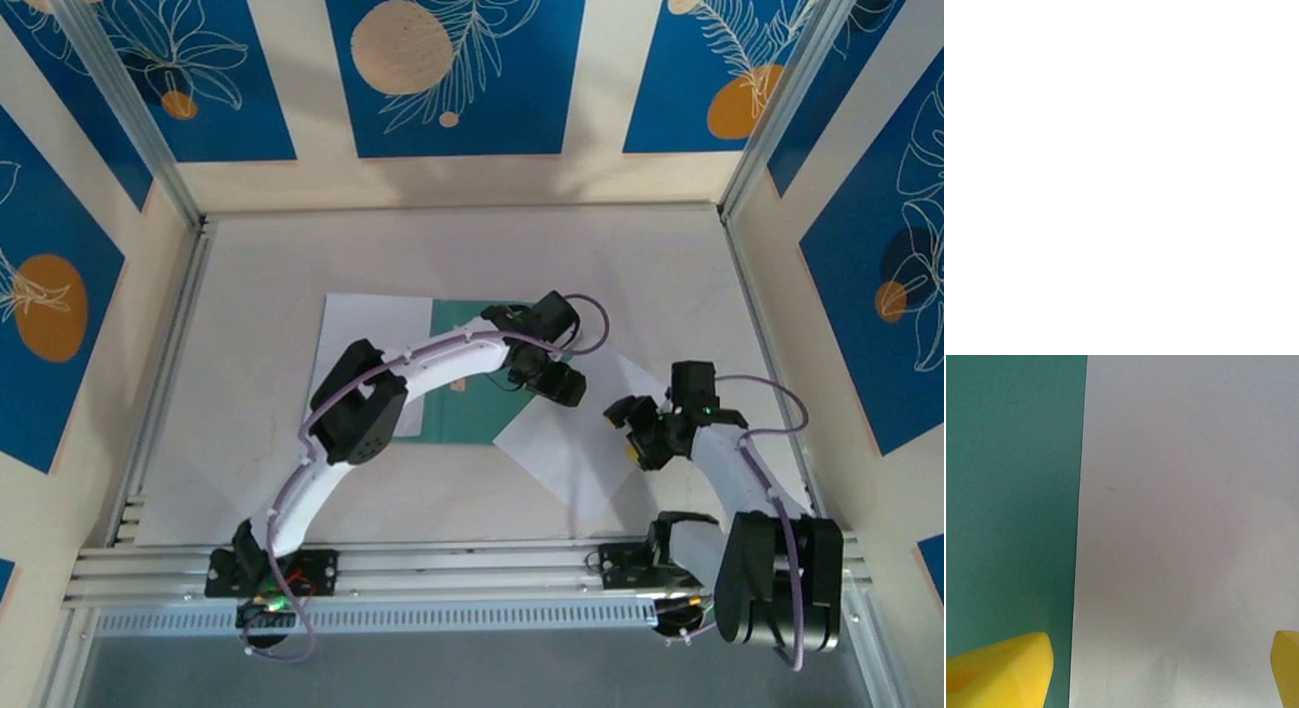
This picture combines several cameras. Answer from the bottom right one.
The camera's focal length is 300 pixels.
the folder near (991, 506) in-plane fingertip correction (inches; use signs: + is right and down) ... (-2.1, -1.6)
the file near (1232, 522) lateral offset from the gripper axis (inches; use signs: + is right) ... +1.1
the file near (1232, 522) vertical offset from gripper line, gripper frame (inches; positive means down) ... -1.0
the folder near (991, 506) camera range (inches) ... 3.7
